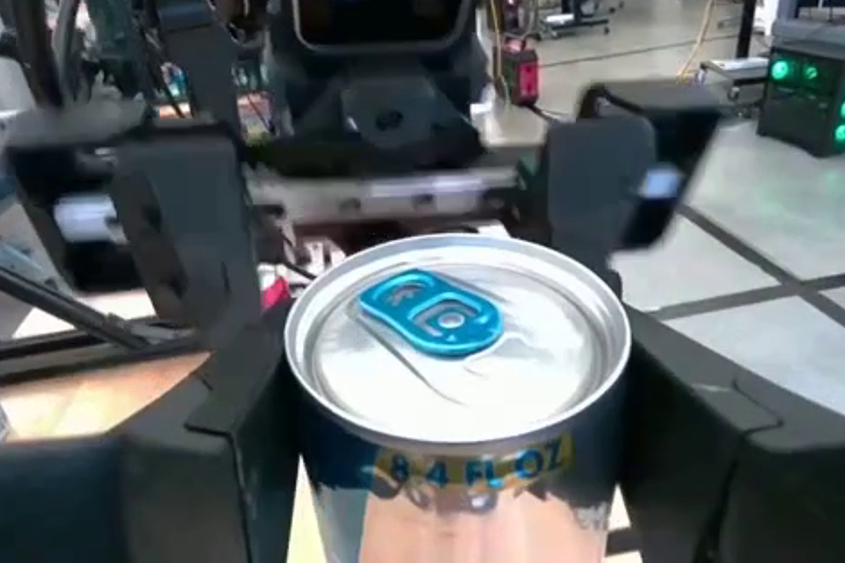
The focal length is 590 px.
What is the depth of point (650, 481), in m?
0.079
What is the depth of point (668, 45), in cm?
461.0
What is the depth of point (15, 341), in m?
0.724
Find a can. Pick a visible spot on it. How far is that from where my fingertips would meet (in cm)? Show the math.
Where the fingertips would meet: pixel (445, 338), depth: about 10.9 cm
Can: pixel (458, 337), depth: about 8.6 cm
Forward = object depth - fingertip depth = 8.6 - 10.9 = -2.3 cm
Right of the fingertips: about 0.0 cm
Down from the fingertips: about -0.4 cm
Distance = sqrt(forward^2 + right^2 + down^2) = sqrt((-2.3)^2 + 0.0^2 + (-0.4)^2) = 2.3 cm
